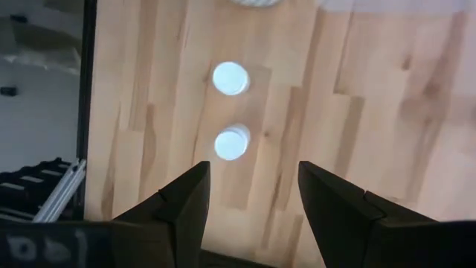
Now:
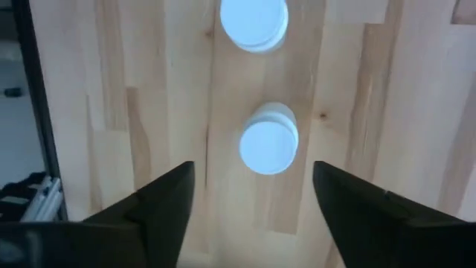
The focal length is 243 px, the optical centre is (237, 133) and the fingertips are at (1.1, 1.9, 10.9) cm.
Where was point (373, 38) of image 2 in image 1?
[296, 94]
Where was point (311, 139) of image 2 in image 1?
[259, 148]
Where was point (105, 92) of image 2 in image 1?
[132, 105]
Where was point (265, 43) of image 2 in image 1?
[235, 91]
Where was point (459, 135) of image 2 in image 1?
[340, 153]
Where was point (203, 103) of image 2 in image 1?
[196, 119]
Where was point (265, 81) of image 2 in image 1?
[235, 111]
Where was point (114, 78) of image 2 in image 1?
[141, 97]
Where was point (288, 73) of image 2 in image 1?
[248, 107]
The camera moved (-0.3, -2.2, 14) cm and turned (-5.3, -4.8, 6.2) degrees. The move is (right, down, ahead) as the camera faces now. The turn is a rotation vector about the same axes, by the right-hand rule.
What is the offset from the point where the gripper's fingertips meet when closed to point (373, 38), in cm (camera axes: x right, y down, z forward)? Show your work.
Same point in image 1: (296, 94)
Lens distortion: small
Without the rotation = (296, 94) rotated by (5.3, 4.8, -6.2) degrees = (313, 62)
Parallax in x = 313 - 373 = -60 px
Pixels from centre = 313 - 237 = 76 px
Depth = (focal length * move right - pixels from centre * move ahead) / parallax = (243 * (-0.3) - 76 * 14) / (-60) = (-72.9 - 1064) / (-60) = -1136.9 / (-60) = 18.9 cm
Right of the camera ≈ 10.8 cm
Down from the camera ≈ -7.4 cm
Offset = (right, down, depth) - fingertips = (10.8, -7.4, 18.9) - (1.1, 1.9, 10.9) = (9.7, -9.3, 8.0) cm
Would closing now pinch that exact spot? no
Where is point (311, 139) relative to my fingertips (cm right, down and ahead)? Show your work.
Same point in image 1: (259, 148)
Lens distortion: small
Without the rotation = (259, 148) rotated by (5.3, 4.8, -6.2) degrees = (280, 122)
Parallax in x = 280 - 311 = -31 px
Pixels from centre = 280 - 237 = 43 px
Depth = (focal length * move right - pixels from centre * move ahead) / parallax = (243 * (-0.3) - 43 * 14) / (-31) = (-72.9 - 602) / (-31) = -674.9 / (-31) = 21.8 cm
Right of the camera = (x - centre x) * depth / focal length = (311 - 237) * 21.8 / 243 = 6.6 cm
Down from the camera = (y - centre y) * depth / focal length = (139 - 133) * 21.8 / 243 = 0.5 cm
Offset = (right, down, depth) - fingertips = (6.6, 0.5, 21.8) - (1.1, 1.9, 10.9) = (5.5, -1.4, 10.9) cm
Would closing now pinch that exact spot? no
